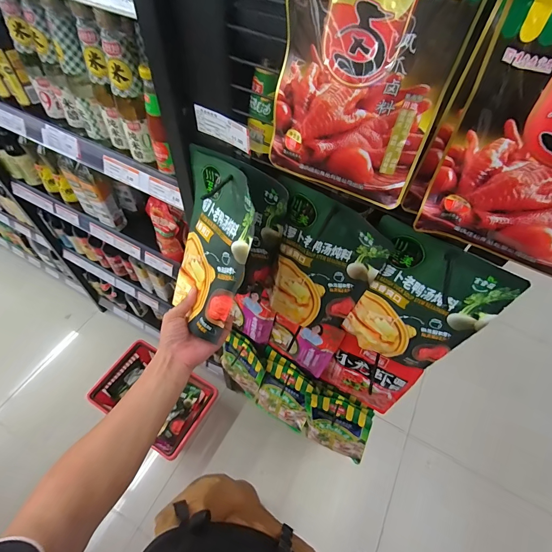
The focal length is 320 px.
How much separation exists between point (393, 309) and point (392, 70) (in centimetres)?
33.2

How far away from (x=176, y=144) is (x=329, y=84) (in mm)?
299

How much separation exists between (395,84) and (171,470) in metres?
1.439

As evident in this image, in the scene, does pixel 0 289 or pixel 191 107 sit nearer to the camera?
pixel 191 107

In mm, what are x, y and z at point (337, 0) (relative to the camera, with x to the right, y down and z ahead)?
(46, -206, 243)

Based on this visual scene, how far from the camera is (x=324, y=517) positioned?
1.200 m

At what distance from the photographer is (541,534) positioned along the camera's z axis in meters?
1.341

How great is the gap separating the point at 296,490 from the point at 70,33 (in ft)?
4.744

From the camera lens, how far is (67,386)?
1592 mm

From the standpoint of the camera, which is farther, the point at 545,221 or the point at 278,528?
the point at 278,528

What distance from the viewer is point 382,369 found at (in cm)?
66.0

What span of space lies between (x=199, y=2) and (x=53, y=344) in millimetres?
1714

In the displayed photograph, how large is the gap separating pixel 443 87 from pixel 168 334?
450mm

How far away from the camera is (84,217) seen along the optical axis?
93.4 centimetres

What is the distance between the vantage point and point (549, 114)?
0.210 m

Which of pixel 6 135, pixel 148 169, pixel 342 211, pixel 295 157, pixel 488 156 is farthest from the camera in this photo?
pixel 6 135

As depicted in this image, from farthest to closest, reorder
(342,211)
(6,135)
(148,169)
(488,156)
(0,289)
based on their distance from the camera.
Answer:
1. (0,289)
2. (6,135)
3. (148,169)
4. (342,211)
5. (488,156)

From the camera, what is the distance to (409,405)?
1468 millimetres

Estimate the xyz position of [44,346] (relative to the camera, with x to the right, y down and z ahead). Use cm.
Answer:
(-111.6, 34.0, 156.6)

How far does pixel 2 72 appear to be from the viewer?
626 millimetres

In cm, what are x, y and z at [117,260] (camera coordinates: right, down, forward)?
(-55.1, -5.2, 112.5)

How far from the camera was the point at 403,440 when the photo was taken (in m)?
1.371

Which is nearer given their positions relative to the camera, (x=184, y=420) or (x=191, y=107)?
(x=191, y=107)
